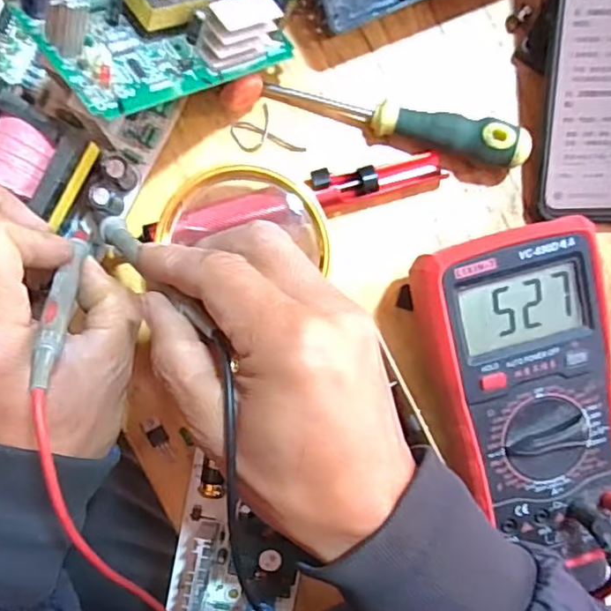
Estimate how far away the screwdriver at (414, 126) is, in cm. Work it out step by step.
Opposite edges: (264, 92), (531, 151)
Real size across the view ≈ 15.0 cm
Apparent size = √((531 - 264)² + (151 - 92)²) = 273 px
Focal length ≈ 580 px
Distance = focal length · real size / apparent size = 580 · 15.0 / 273 = 31.9 cm
